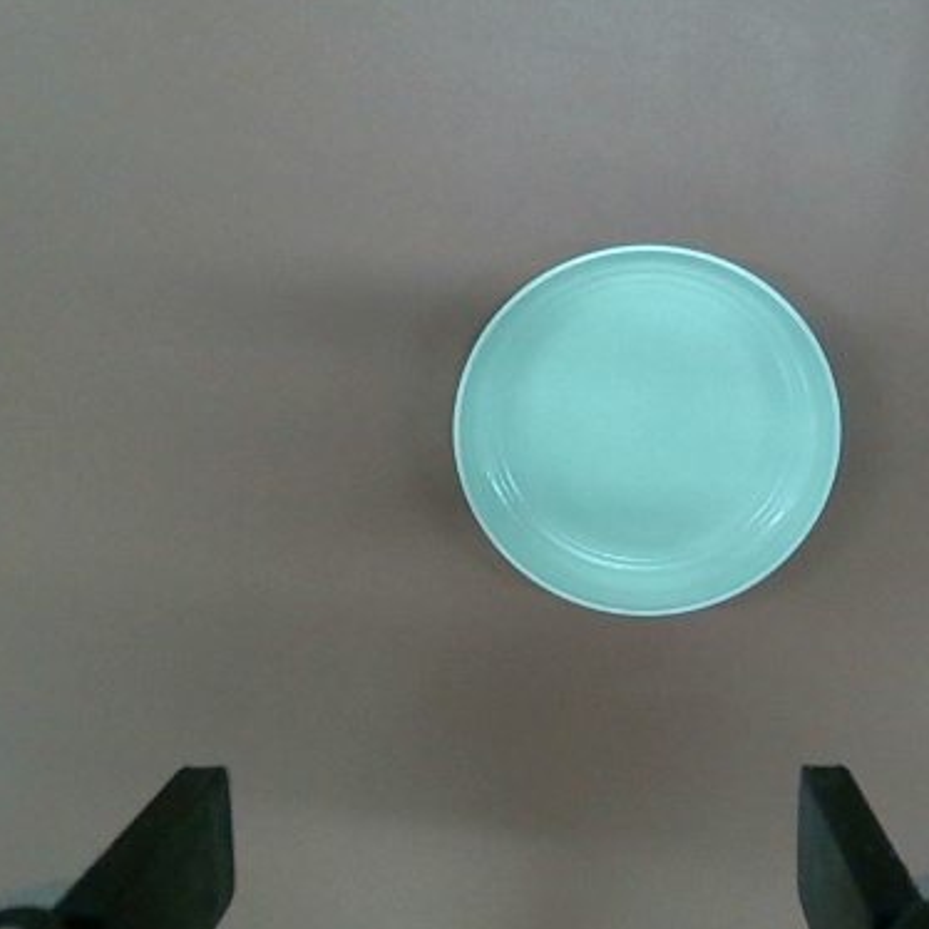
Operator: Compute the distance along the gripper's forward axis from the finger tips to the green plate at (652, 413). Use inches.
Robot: In the gripper's forward direction, the gap from the tips to the green plate measures 13.8 inches.
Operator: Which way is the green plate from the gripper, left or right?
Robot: To line up with the green plate, the gripper must shift right.
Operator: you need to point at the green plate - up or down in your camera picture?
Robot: In the gripper's camera frame, the direction toward the green plate is up.
